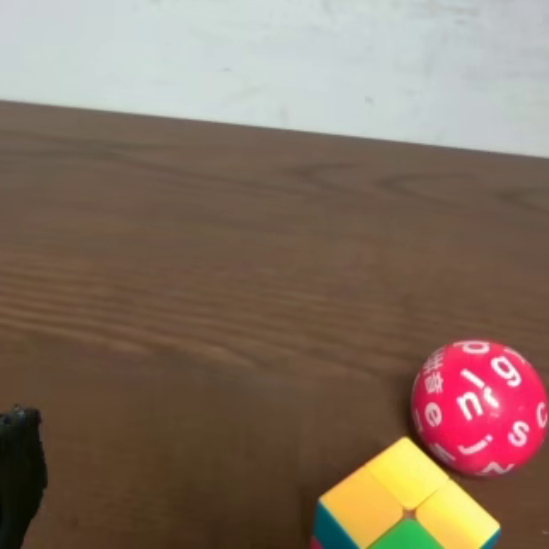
How far from the camera would you say the multicolour cube is in centimeters? Just the number.
20.7
Width of the red numbered ball please. Give it in centimeters. Just the number.
6.0
